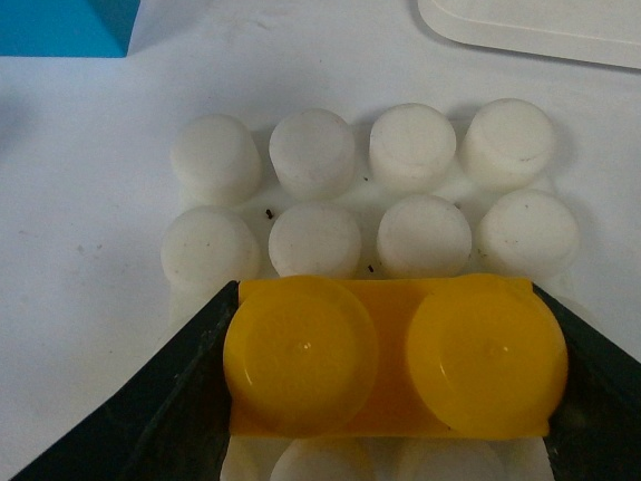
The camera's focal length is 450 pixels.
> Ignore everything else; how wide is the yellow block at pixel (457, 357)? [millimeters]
Approximately 29 millimeters.
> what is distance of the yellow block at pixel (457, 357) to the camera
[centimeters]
It's roughly 7 centimeters from the lens.
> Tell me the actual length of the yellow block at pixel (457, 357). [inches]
My estimate is 2 inches.
